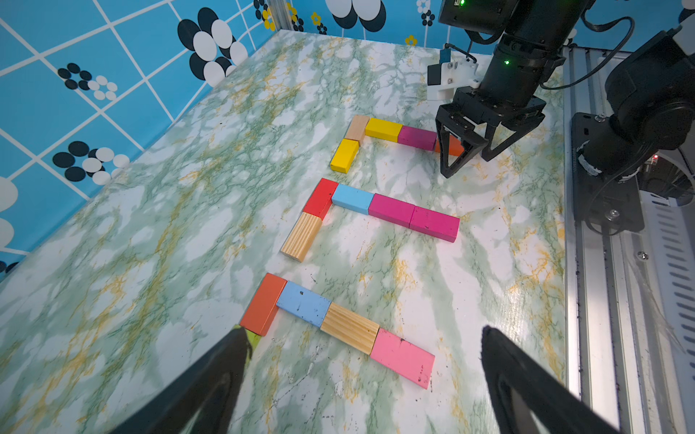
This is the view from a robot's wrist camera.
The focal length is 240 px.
Estimate the camera's range to the yellow block located at column 346, row 152. Report lengths in centimetres. Roughly is fine. Leave out the unit.
Answer: 40
How long would a straight line from the plain wood block located at column 346, row 326 to the magenta block located at column 433, row 223 be, in centimetres? Roughly is fine. Leave out the unit.
Answer: 16
Estimate how far from the lens the plain wood block located at column 346, row 326 is. Report lengths in centimetres. Roughly is fine. Leave out the unit.
Answer: 27
How long is the plain wood block located at column 346, row 326, as best you can tell, in centimetres? Roughly is fine. Leave out the unit.
Answer: 6
